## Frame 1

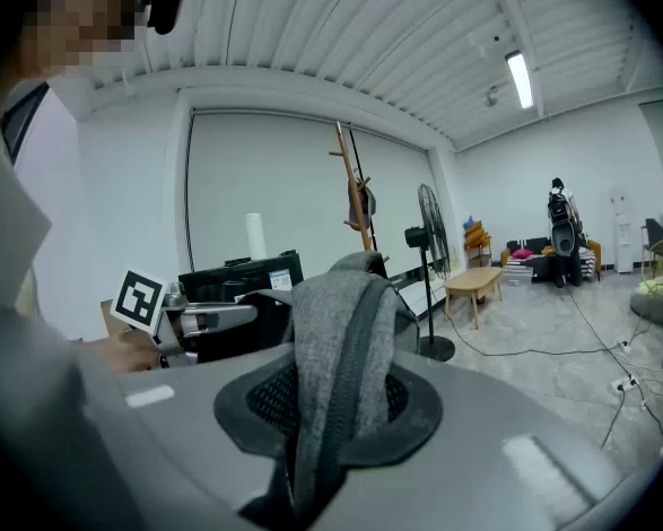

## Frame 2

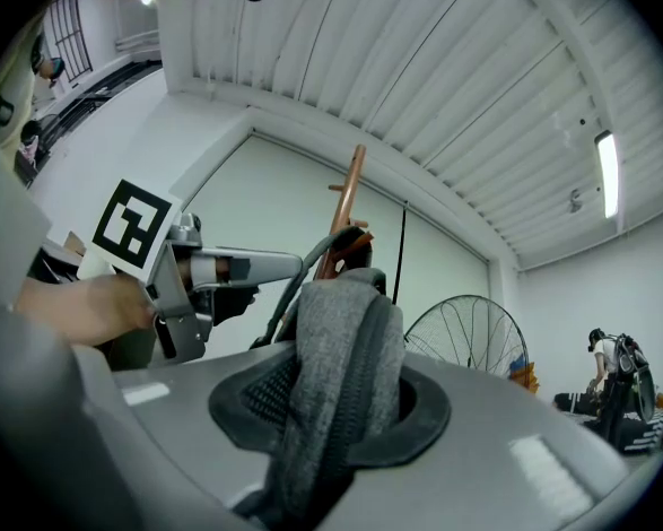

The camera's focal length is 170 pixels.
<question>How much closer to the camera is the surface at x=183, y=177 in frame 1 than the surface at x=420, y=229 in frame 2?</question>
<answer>0.65 m.</answer>
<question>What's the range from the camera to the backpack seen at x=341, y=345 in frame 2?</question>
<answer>0.08 m.</answer>
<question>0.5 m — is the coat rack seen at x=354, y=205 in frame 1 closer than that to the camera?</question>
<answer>Nope.</answer>
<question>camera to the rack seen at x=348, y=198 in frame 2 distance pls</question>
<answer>0.38 m.</answer>
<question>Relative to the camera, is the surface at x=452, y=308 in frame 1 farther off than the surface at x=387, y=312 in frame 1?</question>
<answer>Yep.</answer>
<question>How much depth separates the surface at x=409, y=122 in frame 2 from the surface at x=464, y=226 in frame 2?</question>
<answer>0.53 m.</answer>
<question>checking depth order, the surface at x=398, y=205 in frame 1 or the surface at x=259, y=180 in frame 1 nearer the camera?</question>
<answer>The surface at x=259, y=180 in frame 1.</answer>
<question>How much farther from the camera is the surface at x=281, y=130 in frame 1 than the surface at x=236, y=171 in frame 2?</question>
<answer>0.22 m.</answer>
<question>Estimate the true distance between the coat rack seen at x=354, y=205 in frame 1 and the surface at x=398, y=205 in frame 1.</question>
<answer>1.60 m.</answer>
